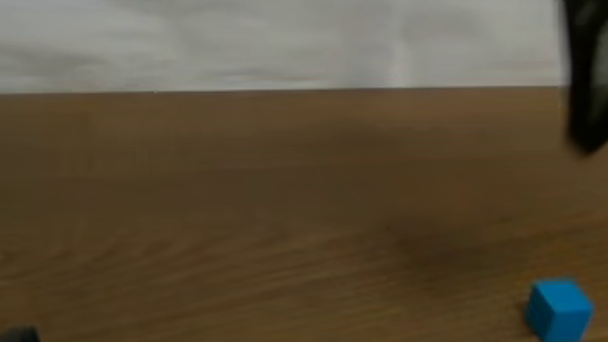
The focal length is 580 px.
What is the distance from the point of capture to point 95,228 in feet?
1.361

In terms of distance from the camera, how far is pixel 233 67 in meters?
0.637

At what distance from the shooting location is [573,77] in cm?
25.6

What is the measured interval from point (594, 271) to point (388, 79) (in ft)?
1.124

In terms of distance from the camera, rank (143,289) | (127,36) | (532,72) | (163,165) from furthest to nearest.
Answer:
(532,72) → (127,36) → (163,165) → (143,289)

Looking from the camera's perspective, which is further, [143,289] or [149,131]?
[149,131]

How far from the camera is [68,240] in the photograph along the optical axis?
401 millimetres

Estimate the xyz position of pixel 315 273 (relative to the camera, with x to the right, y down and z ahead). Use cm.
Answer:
(0.8, 6.8, 39.0)

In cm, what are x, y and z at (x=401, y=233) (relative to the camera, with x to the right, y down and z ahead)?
(7.3, 4.7, 43.3)

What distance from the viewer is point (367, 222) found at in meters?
0.444

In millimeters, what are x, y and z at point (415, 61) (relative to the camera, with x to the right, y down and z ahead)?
(132, -128, 675)

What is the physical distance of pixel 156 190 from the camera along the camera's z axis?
0.462m

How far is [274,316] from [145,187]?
0.171 metres

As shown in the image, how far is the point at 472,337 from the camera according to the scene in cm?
34.9

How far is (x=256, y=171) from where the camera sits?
1.631ft

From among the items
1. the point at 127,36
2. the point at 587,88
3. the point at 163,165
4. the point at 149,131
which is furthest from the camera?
the point at 127,36

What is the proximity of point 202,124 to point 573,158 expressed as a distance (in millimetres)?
362

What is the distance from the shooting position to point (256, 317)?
1.149 ft

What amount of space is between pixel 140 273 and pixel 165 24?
0.311 m

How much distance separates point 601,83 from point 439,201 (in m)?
0.240

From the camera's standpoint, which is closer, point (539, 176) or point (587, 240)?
point (587, 240)

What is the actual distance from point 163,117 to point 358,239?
0.254 metres

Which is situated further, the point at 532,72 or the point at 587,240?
the point at 532,72
